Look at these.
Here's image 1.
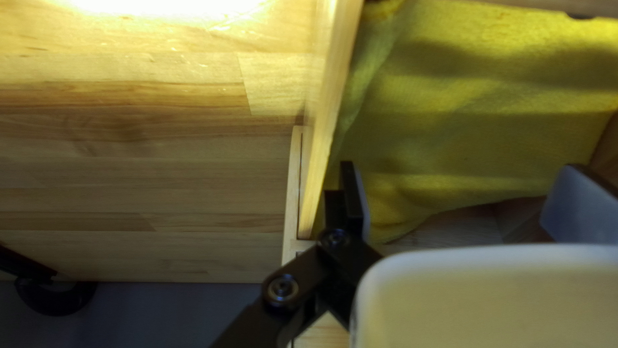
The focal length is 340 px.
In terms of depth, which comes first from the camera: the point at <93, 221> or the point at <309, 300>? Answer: That's the point at <309, 300>.
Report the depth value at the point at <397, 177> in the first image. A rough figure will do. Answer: Looks like 21 cm.
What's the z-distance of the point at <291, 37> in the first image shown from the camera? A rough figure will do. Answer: Roughly 17 cm.
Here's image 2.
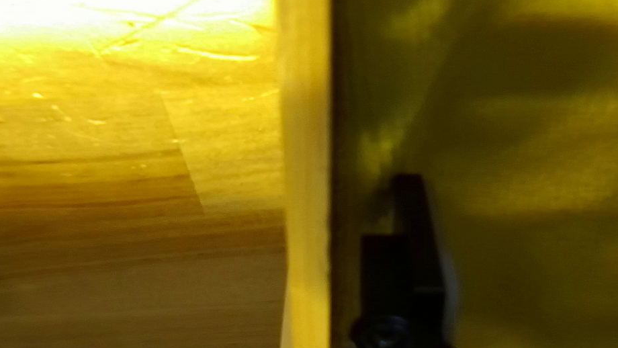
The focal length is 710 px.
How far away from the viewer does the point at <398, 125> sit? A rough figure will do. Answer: 16 cm, roughly.
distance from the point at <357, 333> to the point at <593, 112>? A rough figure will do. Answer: Close to 9 cm.
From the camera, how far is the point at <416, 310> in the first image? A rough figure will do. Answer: I'd estimate 7 cm.
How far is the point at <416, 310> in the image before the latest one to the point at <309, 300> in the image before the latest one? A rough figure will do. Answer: roughly 4 cm
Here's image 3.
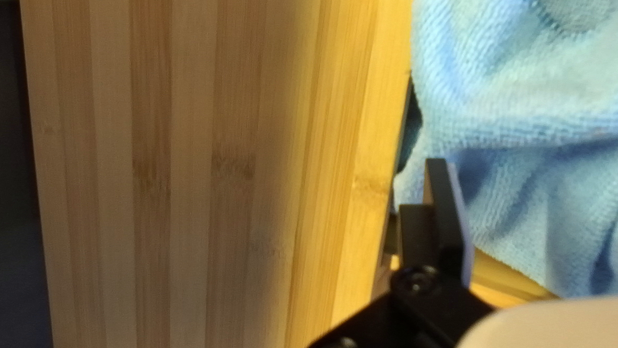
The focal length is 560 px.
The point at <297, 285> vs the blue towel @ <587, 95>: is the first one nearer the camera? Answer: nope
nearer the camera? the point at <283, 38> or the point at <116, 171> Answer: Pretty sure it's the point at <283, 38>.
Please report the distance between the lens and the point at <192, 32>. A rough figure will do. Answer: Its depth is about 23 cm.
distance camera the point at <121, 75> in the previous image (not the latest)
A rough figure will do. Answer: Depth: 18 cm.
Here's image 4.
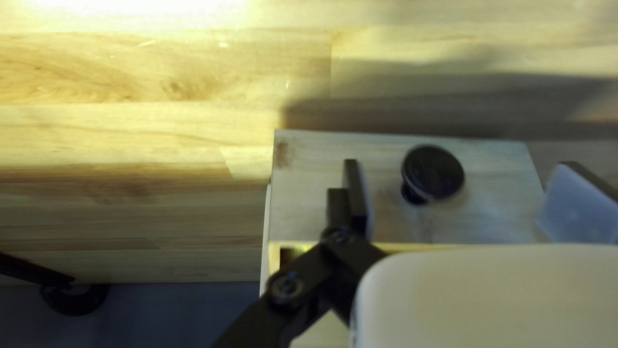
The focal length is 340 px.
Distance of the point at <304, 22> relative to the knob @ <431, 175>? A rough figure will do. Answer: Roughly 9 cm in a straight line.
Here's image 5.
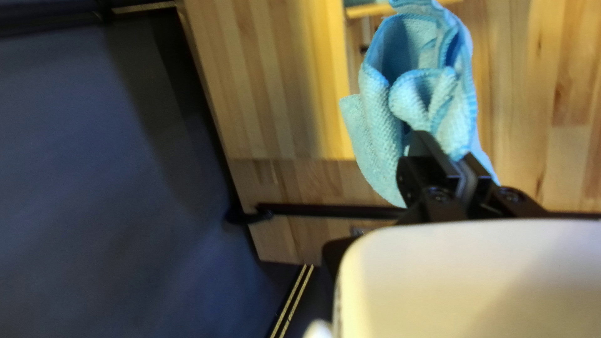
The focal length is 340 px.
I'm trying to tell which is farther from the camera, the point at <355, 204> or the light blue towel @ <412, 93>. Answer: The more distant is the point at <355, 204>.
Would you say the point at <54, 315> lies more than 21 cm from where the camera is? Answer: yep
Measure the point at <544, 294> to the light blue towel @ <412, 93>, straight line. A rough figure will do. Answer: About 10 cm, straight-line.
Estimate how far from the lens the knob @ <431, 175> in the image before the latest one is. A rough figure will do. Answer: Maybe 16 cm.
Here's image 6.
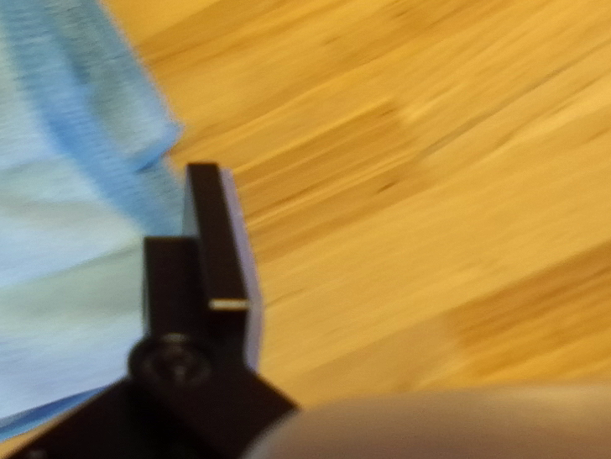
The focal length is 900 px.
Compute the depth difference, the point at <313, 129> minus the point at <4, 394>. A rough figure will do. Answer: About 4 cm further away.
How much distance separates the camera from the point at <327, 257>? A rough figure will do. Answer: Roughly 33 cm.
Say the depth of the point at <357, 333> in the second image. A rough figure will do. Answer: About 10 cm.
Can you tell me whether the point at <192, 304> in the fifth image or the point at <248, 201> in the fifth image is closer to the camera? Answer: Pretty sure it's the point at <192, 304> in the fifth image.
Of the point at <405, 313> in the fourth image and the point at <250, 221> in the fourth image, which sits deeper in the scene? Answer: That would be the point at <250, 221> in the fourth image.
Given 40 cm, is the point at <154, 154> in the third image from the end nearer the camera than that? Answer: yep
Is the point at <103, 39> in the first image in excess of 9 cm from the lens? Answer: yep
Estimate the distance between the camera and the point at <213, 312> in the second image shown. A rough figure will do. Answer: It's about 25 cm away.
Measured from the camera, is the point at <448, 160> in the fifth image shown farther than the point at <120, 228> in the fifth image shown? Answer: nope
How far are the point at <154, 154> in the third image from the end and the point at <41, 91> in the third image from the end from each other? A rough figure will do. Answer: 7 cm or so.
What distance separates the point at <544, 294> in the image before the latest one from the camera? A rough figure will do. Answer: The point at <544, 294> in the image before the latest one sits about 6 cm away.
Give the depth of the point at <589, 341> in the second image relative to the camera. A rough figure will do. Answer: Its depth is about 21 cm.
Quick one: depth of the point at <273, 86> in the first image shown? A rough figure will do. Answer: It's about 19 cm away.
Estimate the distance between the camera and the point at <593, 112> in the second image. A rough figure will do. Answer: Approximately 16 cm.
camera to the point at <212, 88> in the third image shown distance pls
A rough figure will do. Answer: The point at <212, 88> in the third image shown sits about 23 cm away.
